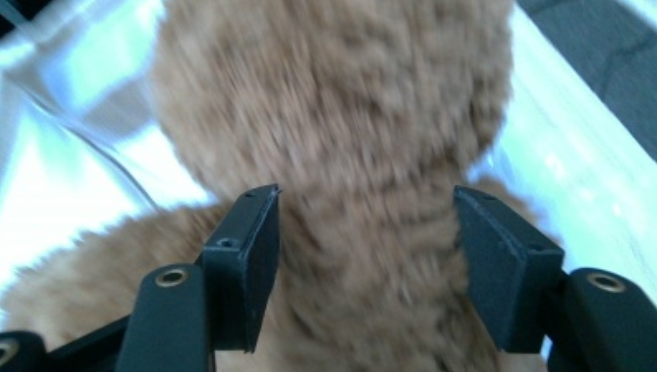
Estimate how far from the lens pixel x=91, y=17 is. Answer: 0.408 m.
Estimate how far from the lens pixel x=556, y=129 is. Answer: 0.300 m.
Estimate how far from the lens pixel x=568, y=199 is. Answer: 0.278 m.
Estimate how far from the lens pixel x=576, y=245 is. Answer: 0.266 m.
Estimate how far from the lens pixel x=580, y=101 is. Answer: 0.311 m.
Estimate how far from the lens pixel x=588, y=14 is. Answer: 1.150 m.
